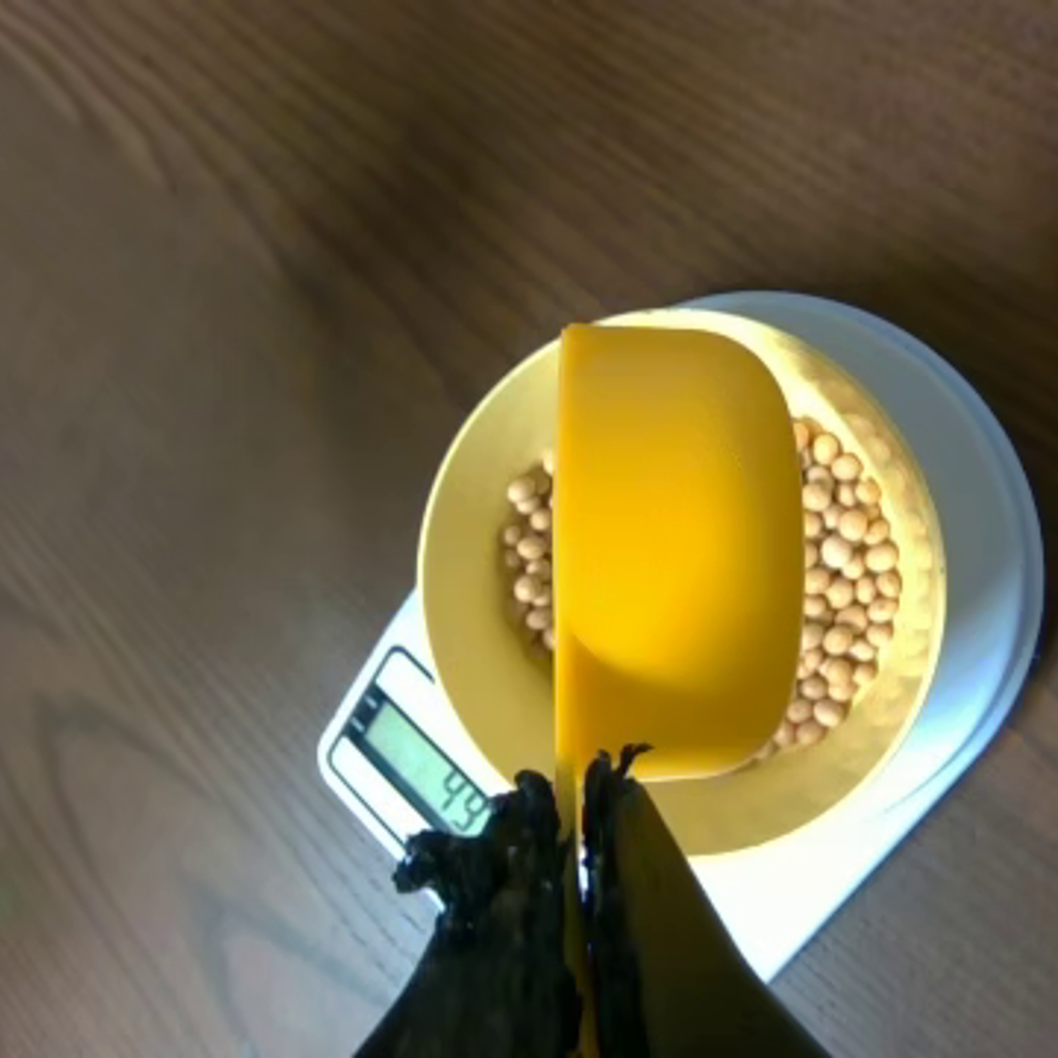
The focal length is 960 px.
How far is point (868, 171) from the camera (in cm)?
27.0
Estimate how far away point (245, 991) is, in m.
0.357
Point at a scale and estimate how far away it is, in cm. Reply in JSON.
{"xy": [407, 768], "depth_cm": 31.0}
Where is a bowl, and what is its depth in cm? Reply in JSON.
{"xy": [739, 809], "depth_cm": 21.5}
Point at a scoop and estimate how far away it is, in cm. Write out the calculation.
Position in the image: (680, 465)
Endpoints: (677, 330), (677, 777)
Size in the image = 777 − 330 = 447 px
Physical size ≈ 5.6 cm
Distance = focal length × physical size / size in the image = 960 × 5.6 / 447 = 12.0 cm
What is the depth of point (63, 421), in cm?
40.3
